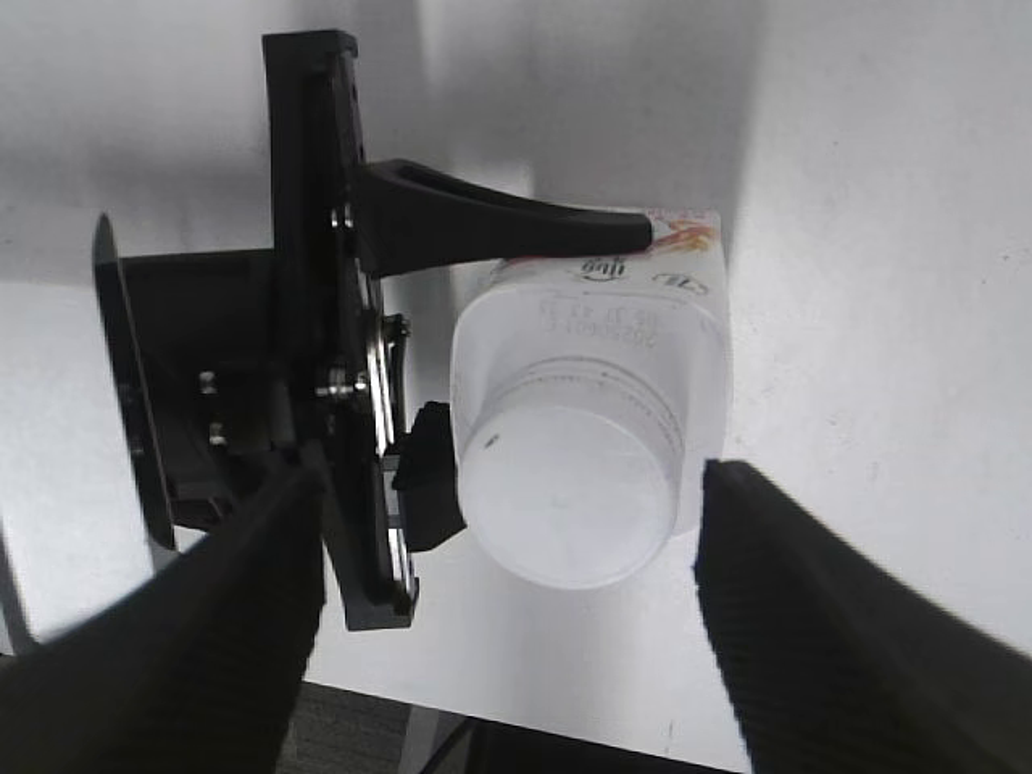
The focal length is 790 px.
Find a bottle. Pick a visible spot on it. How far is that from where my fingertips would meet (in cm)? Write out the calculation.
Where the fingertips would meet: pixel (511, 523), depth: about 12.1 cm
Bottle: pixel (589, 362), depth: about 14.1 cm
Ahead = object depth - fingertip depth = 14.1 - 12.1 = 2.0 cm
Right of the fingertips: about 1.4 cm
Down from the fingertips: about -2.5 cm
Total distance = sqrt(ahead^2 + right^2 + down^2) = sqrt(2.0^2 + 1.4^2 + (-2.5)^2) = 3.5 cm
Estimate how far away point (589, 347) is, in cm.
14.5
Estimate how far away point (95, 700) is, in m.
0.065
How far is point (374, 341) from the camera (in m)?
0.207
